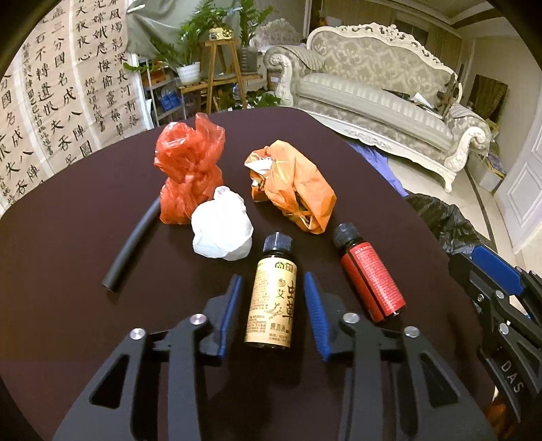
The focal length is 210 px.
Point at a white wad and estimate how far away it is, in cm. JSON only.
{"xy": [222, 231], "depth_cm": 11.4}
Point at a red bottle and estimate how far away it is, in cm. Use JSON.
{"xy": [371, 282], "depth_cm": 11.0}
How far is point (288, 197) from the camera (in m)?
0.135
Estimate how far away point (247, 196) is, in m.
0.175
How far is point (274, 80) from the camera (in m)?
2.201
